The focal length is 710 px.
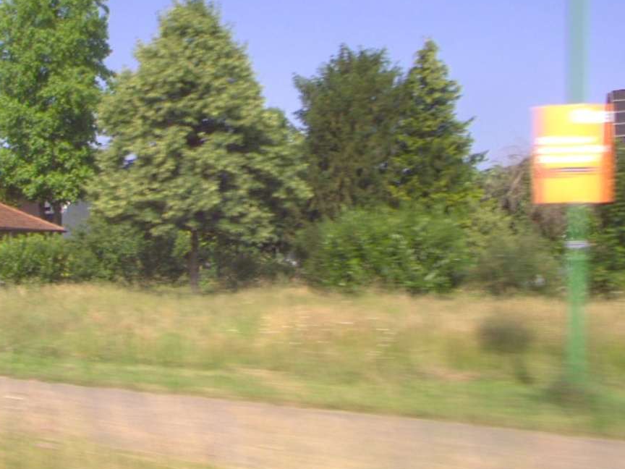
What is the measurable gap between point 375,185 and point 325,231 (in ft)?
15.4

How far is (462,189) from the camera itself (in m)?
26.2

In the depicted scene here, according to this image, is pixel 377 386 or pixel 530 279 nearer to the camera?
pixel 377 386

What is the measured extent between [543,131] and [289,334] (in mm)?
3834

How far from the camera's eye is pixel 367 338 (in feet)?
30.2

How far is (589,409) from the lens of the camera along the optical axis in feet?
22.0

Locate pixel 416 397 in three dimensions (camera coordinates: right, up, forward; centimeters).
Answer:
(100, -156, 728)

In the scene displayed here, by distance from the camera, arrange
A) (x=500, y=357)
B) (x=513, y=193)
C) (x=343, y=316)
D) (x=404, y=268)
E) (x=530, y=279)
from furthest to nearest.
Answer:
1. (x=513, y=193)
2. (x=404, y=268)
3. (x=530, y=279)
4. (x=343, y=316)
5. (x=500, y=357)

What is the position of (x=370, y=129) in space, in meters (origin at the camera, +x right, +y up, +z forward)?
(2.00, 3.65, 26.88)

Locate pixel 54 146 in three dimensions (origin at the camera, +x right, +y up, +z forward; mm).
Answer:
(-11630, 3874, 30888)

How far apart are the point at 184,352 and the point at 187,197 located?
780cm

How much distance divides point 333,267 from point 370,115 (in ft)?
32.2

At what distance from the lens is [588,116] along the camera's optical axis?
22.7 ft

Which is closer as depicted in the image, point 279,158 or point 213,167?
point 213,167

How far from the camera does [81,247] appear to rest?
27838 mm

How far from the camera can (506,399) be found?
7.23 m

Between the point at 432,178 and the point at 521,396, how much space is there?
61.0 ft

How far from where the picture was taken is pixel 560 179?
691cm

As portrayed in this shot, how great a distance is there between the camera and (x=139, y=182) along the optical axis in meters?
16.9

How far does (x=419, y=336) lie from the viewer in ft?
28.9

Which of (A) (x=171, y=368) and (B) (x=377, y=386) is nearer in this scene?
(B) (x=377, y=386)

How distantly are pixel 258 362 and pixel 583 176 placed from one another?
13.2 feet

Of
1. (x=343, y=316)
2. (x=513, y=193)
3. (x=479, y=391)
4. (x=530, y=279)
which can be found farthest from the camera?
(x=513, y=193)
